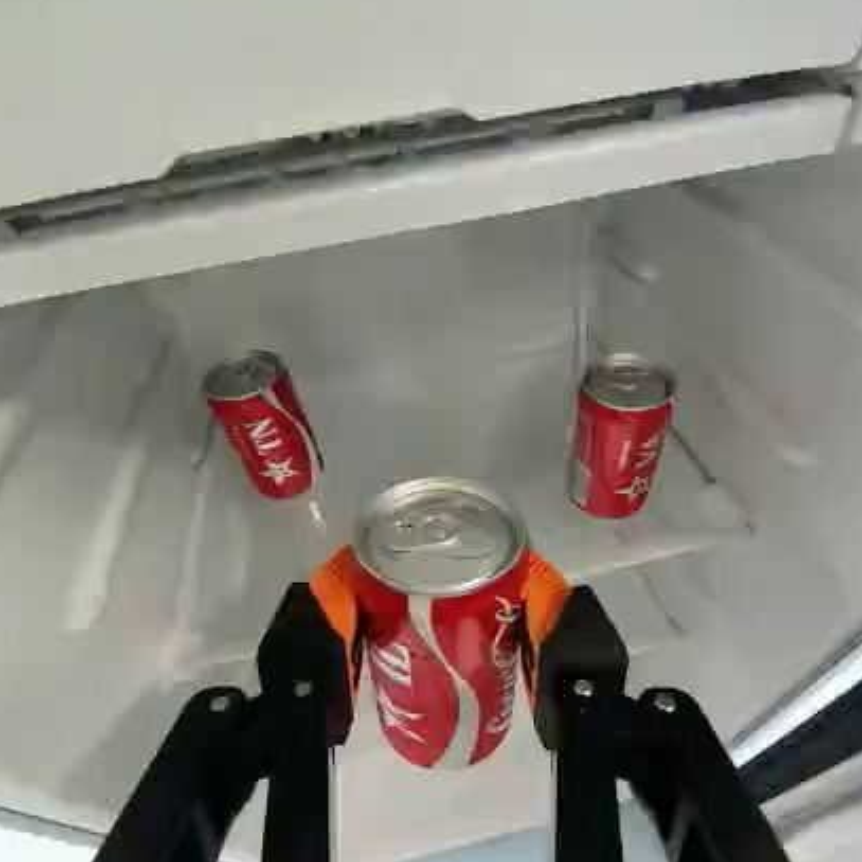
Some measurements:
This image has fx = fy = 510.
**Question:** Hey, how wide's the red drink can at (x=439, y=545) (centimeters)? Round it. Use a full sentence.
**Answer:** The red drink can at (x=439, y=545) measures 5 centimeters across.

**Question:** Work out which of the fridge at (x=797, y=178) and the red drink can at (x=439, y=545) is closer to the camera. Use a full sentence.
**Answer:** Between the fridge at (x=797, y=178) and the red drink can at (x=439, y=545), the lens is nearest to the red drink can.

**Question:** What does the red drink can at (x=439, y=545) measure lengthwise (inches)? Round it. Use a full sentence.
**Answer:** The true length of the red drink can at (x=439, y=545), not its pixel size, is 4 inches.

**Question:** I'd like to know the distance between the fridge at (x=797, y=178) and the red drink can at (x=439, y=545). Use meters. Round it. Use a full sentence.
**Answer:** The 3D distance between the fridge at (x=797, y=178) and the red drink can at (x=439, y=545) comes to 0.25 meters.

